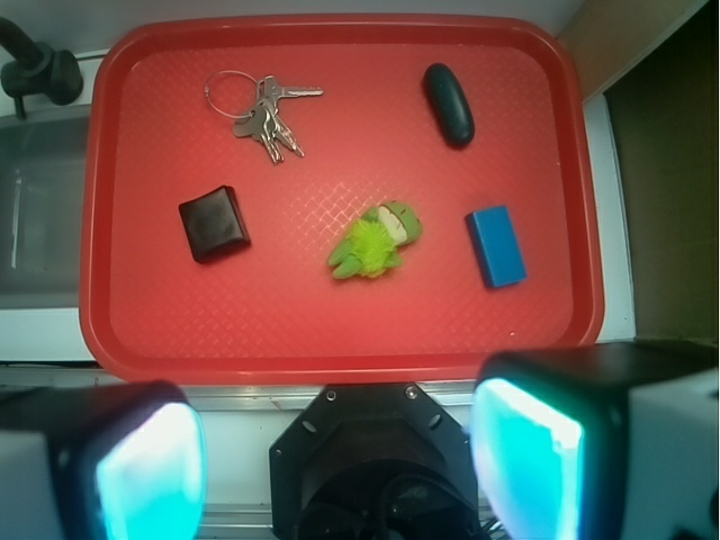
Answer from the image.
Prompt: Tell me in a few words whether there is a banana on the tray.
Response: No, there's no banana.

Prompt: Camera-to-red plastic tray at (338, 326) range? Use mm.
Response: 286 millimeters

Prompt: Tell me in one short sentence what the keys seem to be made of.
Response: The keys seem to be made of metal.

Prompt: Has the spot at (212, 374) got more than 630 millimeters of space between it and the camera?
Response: No

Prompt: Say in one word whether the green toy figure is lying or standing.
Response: Lying

